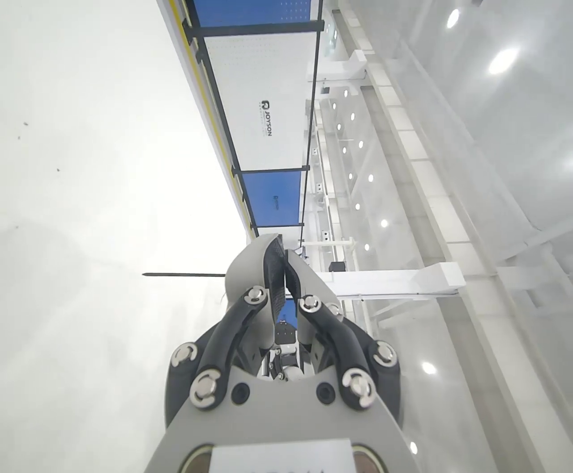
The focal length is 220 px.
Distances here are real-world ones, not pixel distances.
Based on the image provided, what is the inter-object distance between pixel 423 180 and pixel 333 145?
10.938 feet

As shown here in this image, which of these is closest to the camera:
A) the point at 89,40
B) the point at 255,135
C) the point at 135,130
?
the point at 89,40

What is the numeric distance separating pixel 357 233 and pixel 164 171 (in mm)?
5998

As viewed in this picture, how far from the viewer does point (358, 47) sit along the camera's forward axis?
5.396 m

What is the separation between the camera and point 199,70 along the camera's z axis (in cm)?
189.0

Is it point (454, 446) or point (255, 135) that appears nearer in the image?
point (255, 135)

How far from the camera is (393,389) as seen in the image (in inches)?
2.43

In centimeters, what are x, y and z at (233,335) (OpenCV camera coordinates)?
(-1.9, 3.2, 7.5)

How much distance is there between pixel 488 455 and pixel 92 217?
452.1 cm

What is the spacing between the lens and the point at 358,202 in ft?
18.994

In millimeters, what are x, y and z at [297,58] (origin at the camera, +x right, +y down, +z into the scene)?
(130, -1744, 1818)

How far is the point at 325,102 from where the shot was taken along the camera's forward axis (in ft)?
21.984

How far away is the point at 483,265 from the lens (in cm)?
323.6

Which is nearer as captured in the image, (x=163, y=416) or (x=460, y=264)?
(x=163, y=416)

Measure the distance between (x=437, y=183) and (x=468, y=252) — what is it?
1476 millimetres

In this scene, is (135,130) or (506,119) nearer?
(135,130)

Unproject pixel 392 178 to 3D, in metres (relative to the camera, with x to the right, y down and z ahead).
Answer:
(2.666, -1.750, 4.884)

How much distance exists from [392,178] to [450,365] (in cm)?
397.3

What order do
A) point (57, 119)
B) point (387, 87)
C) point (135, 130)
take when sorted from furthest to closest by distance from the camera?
point (387, 87) → point (135, 130) → point (57, 119)

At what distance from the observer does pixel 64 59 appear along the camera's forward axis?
0.482ft

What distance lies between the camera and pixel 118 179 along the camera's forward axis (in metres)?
0.201

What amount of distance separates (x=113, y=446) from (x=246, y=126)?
2.692m

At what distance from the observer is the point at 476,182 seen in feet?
10.493
